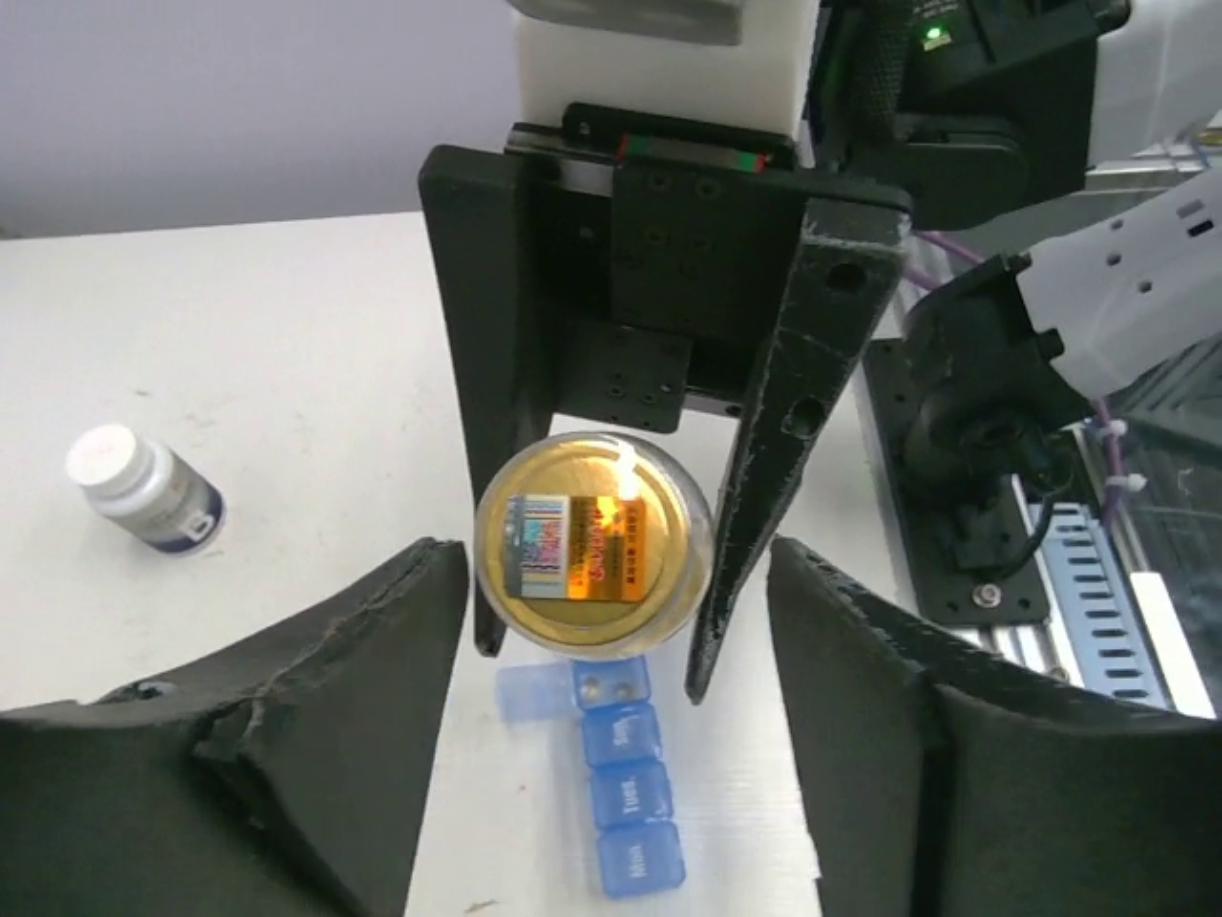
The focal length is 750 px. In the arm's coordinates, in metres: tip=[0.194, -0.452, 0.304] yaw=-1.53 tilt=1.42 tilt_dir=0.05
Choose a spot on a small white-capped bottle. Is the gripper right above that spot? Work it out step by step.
Small white-capped bottle: pixel (128, 476)
Going straight down, the gripper lands at: (612, 556)
Gap right in the picture ~ -0.281 m
Gap up in the picture ~ 0.139 m
Picture right, in the arm's axes = (cos(yaw), sin(yaw)) = (cos(-1.53), sin(-1.53)) = (0.041, -0.999)
Picture up, in the arm's axes = (-sin(yaw), cos(yaw)) = (0.999, 0.041)
Move = gap right * picture right + gap up * picture up = -0.281 * (0.041, -0.999) + 0.139 * (0.999, 0.041) = (0.127, 0.286) m
Target = tip + move = (0.194, -0.452) + (0.127, 0.286) = (0.321, -0.166) m
Length of the move = sqrt(0.127**2 + 0.286**2) = 0.313 m
Lined up (within 0.02 m)? 0.313 >= 0.02, so no
